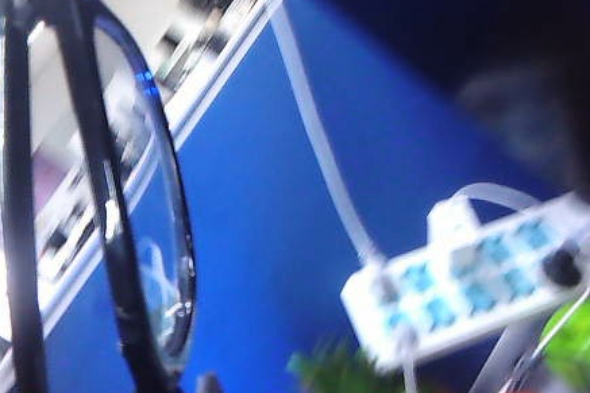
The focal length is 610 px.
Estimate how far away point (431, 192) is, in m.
0.705
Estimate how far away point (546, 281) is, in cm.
61.1
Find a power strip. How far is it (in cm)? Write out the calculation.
Position in the image: (458, 289)
Opposite edges: (467, 233), (501, 328)
Size in the image = √((501 - 467)² + (328 - 233)²) = 101 px
Physical size ≈ 10.3 cm
Distance from the camera = focal length · physical size / size in the image = 610 · 10.3 / 101 = 62.2 cm
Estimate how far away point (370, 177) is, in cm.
68.9
